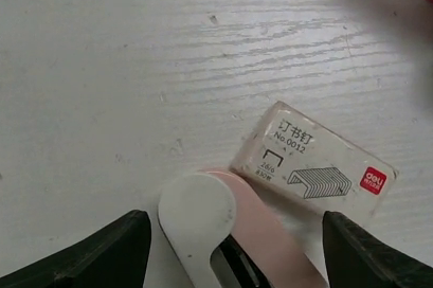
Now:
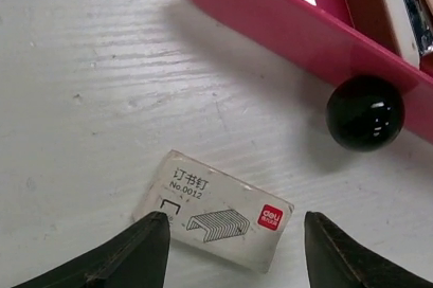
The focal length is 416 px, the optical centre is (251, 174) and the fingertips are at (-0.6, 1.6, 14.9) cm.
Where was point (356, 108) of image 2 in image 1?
out of view
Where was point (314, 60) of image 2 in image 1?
out of view
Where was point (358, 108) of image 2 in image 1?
out of view
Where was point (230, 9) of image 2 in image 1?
out of view
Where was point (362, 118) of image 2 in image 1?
out of view
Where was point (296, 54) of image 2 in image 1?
out of view
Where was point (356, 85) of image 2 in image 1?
out of view
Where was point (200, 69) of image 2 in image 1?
[332, 1]
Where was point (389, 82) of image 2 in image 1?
out of view
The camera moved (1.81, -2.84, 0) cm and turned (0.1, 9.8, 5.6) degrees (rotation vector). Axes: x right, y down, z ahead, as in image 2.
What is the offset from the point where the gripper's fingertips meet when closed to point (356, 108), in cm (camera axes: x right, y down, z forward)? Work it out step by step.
Same point in image 1: out of view, so can't triangulate
Depth ≈ 15.5 cm
Right of the camera = (x - centre x) · depth / focal length = (356 - 251) · 15.5 / 416 = 3.9 cm
Down from the camera = (y - centre y) · depth / focal length = (108 - 174) · 15.5 / 416 = -2.5 cm
Offset = (right, down, depth) - fingertips = (3.9, -2.5, 15.5) - (-0.6, 1.6, 14.9) = (4.5, -4.1, 0.6) cm
Would closing now pinch that exact spot? no
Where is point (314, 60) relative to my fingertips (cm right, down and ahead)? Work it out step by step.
Same point in image 1: out of view, so can't triangulate
Depth ≈ 16.8 cm
Right of the camera = (x - centre x) · depth / focal length = (314 - 251) · 16.8 / 416 = 2.5 cm
Down from the camera = (y - centre y) · depth / focal length = (60 - 174) · 16.8 / 416 = -4.6 cm
Offset = (right, down, depth) - fingertips = (2.5, -4.6, 16.8) - (-0.6, 1.6, 14.9) = (3.1, -6.2, 1.9) cm
Would closing now pinch that exact spot? no
